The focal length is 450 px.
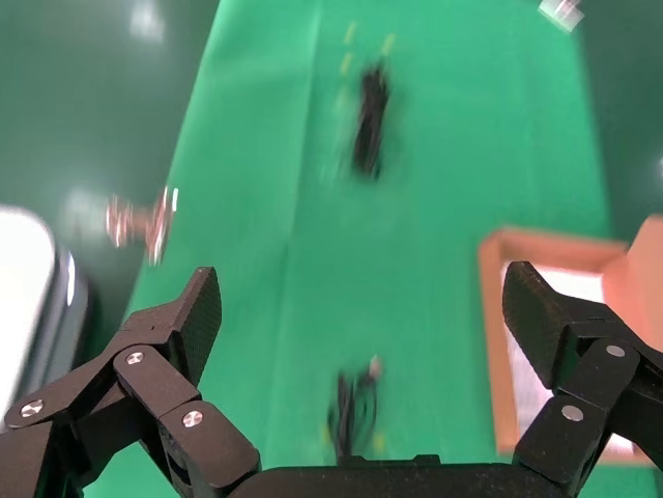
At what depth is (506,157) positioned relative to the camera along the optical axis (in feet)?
2.117

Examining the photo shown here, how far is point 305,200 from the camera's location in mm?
542

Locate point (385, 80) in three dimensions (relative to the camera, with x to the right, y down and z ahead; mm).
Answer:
(79, -244, 656)

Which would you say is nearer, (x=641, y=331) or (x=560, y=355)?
(x=560, y=355)

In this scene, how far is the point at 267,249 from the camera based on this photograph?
50.5 centimetres

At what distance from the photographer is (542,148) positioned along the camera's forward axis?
0.670 meters

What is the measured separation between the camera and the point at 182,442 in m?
0.076

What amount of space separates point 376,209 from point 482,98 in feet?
0.920

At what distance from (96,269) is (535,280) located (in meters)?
0.438

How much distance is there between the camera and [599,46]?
0.817m

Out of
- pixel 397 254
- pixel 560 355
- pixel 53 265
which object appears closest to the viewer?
pixel 560 355

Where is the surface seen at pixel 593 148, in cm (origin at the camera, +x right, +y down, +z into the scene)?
(40.5, -15.5, 69.6)

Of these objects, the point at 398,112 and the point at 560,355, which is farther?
the point at 398,112

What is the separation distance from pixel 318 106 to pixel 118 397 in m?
0.557

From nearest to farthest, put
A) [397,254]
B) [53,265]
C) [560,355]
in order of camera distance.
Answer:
[560,355]
[53,265]
[397,254]

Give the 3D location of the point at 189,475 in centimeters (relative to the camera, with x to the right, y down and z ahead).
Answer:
(-2.4, 3.9, 7.7)

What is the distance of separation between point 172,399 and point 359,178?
0.504 meters

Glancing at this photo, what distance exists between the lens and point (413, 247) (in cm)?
55.0

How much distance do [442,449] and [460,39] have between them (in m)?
0.618

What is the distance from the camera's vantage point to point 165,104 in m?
0.553

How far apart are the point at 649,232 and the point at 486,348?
25.7 cm

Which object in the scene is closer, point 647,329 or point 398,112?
point 647,329

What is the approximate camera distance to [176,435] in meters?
0.078
